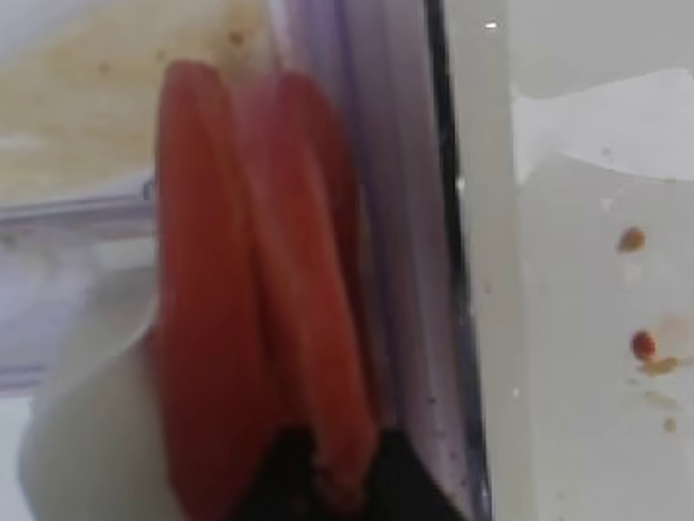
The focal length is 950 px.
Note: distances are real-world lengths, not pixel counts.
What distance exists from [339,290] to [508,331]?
0.184ft

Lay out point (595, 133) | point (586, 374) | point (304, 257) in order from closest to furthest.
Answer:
point (304, 257)
point (595, 133)
point (586, 374)

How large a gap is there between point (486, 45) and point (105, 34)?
0.054m

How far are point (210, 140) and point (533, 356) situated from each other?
7.4 centimetres

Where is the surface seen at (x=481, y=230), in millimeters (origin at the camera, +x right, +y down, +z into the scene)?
(21, -5, 147)

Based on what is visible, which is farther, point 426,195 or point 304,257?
point 426,195

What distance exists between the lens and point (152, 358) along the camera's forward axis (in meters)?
0.108

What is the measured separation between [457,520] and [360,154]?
66mm

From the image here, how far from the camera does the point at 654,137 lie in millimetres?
138

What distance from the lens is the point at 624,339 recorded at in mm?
156

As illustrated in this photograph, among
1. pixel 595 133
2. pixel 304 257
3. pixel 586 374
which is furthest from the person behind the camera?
pixel 586 374

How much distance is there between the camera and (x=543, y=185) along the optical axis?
14.3 cm

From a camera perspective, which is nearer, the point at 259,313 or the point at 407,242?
the point at 259,313

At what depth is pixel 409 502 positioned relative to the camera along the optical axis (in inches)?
3.75

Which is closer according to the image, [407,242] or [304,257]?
[304,257]

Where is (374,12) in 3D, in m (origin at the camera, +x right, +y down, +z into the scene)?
(0.004, -0.034, 0.133)

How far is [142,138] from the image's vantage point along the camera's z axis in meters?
0.145

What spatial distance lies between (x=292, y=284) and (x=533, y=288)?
0.058 metres

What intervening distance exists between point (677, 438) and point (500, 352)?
0.117 feet

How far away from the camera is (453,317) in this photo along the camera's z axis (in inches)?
6.10

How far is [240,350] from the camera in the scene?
0.108 m

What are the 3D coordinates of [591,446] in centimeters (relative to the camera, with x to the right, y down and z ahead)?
(4.3, 3.3, 16.7)

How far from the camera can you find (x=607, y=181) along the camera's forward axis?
142 mm
